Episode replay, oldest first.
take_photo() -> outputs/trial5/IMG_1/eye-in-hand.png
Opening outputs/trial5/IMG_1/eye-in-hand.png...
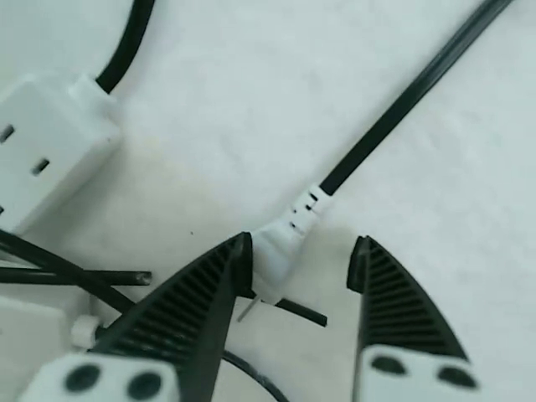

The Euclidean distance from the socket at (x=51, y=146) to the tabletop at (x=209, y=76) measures 5.3 cm.
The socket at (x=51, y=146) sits 11.7 cm from the camera.
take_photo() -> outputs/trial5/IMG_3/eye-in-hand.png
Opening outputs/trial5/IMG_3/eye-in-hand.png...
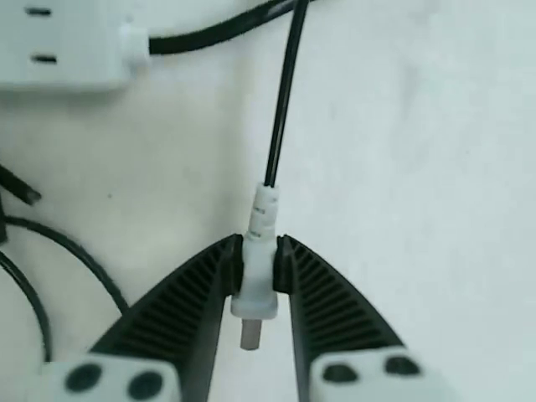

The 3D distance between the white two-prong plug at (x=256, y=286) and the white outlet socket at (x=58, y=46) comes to 9.8 cm.
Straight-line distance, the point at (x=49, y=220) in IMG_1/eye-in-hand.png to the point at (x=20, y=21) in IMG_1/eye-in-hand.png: 6.8 cm.
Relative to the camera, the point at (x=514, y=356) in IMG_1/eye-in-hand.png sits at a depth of 14.7 cm.
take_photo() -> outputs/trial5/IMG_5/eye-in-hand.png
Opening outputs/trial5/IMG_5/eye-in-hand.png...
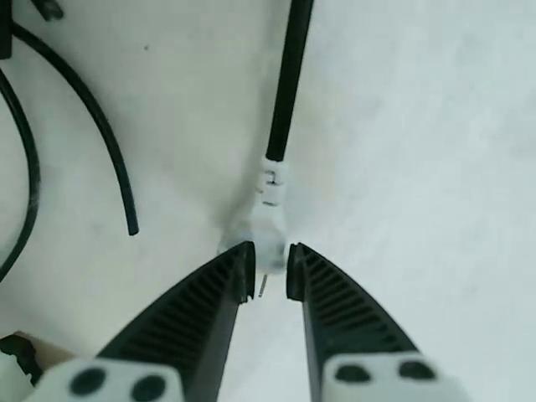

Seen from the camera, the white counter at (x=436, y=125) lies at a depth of 10.8 cm.
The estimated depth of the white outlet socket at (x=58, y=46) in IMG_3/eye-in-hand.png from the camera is 11.6 cm.
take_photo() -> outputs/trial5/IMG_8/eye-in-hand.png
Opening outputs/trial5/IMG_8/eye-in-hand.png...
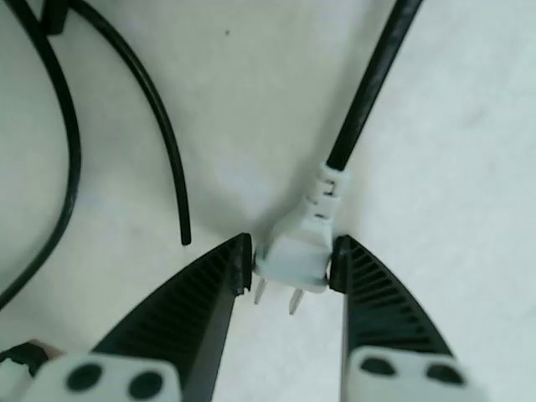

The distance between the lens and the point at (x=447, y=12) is 8.5 cm.
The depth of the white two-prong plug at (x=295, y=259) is 11.9 cm.
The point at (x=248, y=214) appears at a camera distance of 11.5 cm.
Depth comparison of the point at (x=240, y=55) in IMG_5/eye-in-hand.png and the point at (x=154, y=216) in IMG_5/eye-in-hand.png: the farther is the point at (x=154, y=216) in IMG_5/eye-in-hand.png.
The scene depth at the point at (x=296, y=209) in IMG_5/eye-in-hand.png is 12.5 cm.
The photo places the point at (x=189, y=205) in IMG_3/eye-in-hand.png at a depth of 14.6 cm.
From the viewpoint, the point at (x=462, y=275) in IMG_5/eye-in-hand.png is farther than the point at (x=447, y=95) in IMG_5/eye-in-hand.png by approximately 2.9 cm.
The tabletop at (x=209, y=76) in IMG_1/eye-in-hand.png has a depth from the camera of 12.0 cm.
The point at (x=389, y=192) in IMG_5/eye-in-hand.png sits 11.8 cm from the camera.
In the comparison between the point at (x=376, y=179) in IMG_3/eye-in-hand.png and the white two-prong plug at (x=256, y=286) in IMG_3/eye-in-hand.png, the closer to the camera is the white two-prong plug at (x=256, y=286) in IMG_3/eye-in-hand.png.
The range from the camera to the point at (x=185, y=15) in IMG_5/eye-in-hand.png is 9.9 cm.
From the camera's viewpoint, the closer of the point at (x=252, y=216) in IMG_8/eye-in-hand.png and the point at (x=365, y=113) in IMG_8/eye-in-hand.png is the point at (x=365, y=113) in IMG_8/eye-in-hand.png.
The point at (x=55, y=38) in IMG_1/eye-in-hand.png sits 11.9 cm from the camera.
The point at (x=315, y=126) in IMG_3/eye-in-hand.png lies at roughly 14.5 cm from the camera.
